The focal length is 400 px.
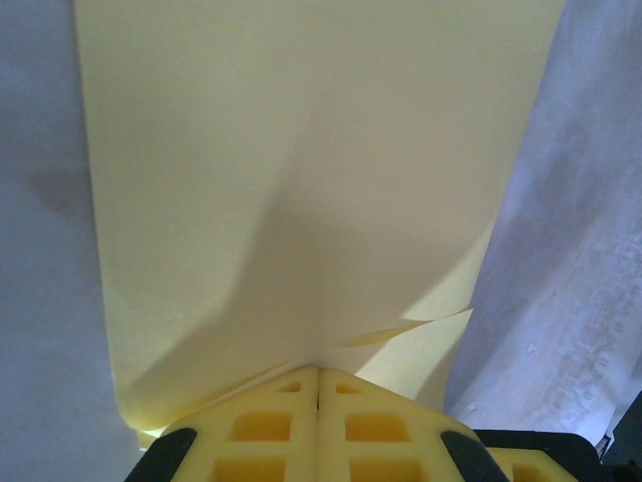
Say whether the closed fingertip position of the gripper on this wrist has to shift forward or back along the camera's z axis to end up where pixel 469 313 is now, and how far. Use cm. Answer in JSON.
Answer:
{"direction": "forward", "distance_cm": 4.0}

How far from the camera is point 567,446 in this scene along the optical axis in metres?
0.112

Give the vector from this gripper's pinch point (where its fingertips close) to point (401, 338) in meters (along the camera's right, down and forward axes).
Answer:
(0.023, -0.008, 0.016)

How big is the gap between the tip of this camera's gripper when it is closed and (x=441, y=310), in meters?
0.048

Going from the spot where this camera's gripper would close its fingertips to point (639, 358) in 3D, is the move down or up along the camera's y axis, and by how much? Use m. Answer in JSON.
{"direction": "down", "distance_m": 0.115}

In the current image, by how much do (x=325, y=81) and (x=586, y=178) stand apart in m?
0.155

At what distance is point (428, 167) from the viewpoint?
0.310 ft

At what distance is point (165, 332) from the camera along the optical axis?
0.213ft

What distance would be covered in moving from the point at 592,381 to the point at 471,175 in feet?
1.088

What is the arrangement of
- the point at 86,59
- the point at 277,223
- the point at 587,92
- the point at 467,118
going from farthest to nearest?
the point at 587,92 → the point at 467,118 → the point at 277,223 → the point at 86,59

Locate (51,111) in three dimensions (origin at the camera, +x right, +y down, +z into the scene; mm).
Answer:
(-31, -16, 47)

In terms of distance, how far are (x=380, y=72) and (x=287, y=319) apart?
0.052 meters

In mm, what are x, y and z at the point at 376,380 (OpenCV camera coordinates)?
(17, 37, 109)

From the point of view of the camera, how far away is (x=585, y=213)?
0.604ft

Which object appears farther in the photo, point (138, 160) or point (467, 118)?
point (467, 118)

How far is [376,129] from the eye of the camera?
0.261 ft

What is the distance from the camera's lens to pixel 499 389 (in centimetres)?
18.5

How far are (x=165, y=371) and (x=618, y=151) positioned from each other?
0.720 ft

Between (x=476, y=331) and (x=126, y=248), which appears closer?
(x=126, y=248)

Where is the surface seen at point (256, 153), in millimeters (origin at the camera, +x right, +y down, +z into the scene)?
(-9, -15, 63)

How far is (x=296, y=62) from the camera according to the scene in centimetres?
6.3

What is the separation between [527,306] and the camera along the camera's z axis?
174 mm

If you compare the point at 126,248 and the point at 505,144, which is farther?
the point at 505,144

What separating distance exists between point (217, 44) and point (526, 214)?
126mm

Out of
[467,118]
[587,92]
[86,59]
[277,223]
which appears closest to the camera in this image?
[86,59]

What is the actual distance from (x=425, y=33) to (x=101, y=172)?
68mm

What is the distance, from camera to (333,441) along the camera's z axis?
6.1cm
